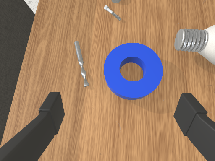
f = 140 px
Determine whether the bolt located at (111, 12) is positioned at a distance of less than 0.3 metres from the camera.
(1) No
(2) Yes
(2) Yes
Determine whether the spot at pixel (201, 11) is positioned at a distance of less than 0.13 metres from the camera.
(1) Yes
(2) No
(2) No
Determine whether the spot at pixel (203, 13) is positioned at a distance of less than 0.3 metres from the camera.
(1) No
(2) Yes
(2) Yes
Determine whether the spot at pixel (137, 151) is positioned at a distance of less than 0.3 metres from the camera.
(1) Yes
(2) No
(1) Yes
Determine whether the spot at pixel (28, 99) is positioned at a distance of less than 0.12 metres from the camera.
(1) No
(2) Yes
(1) No
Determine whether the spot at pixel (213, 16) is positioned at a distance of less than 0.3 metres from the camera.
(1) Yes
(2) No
(1) Yes
